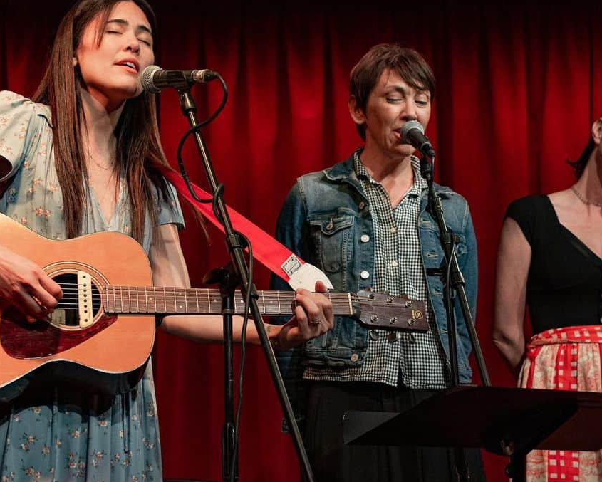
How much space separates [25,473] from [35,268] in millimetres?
494

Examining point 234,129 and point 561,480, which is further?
point 234,129

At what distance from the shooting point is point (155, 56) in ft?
9.61

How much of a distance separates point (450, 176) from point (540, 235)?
1.00m

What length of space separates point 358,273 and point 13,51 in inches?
100

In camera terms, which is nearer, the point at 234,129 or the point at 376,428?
the point at 376,428

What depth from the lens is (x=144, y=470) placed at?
7.98 ft

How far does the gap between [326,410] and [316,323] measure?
1.82ft

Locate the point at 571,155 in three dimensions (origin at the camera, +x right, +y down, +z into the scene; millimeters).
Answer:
(1353, -427, 4671)

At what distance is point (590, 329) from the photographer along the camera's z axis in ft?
11.5

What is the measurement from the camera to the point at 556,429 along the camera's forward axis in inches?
84.2

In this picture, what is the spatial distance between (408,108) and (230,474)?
5.68 ft

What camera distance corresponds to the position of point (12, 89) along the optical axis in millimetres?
4678

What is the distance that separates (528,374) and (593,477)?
438 millimetres

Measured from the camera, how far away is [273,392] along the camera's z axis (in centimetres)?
442

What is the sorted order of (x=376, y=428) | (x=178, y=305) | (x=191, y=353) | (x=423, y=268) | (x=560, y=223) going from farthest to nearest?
(x=191, y=353) > (x=560, y=223) > (x=423, y=268) > (x=178, y=305) > (x=376, y=428)

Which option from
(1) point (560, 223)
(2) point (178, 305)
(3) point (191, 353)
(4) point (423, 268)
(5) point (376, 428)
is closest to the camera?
(5) point (376, 428)

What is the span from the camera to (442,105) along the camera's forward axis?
4.78m

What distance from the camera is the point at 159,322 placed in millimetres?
2621

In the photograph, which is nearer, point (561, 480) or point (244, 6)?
point (561, 480)

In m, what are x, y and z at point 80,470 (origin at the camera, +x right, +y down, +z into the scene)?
(-0.55, 0.57, 2.32)

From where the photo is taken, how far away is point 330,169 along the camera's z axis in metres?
3.41

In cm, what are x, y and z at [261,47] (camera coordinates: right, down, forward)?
(-20, -99, 480)
